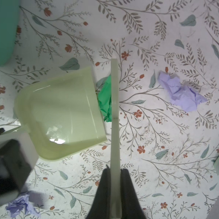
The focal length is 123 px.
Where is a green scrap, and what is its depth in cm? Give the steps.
Pixel: (105, 100)
Edge pixels: (104, 83), (105, 121)
Span in the image = √((105 - 104)² + (121 - 83)²) = 38 px
Real span ≈ 6.7 cm
Distance = focal length · real span / span in the image = 123 · 6.7 / 38 = 21.7 cm
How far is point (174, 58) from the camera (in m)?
0.234
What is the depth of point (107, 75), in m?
0.223
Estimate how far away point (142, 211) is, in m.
0.059
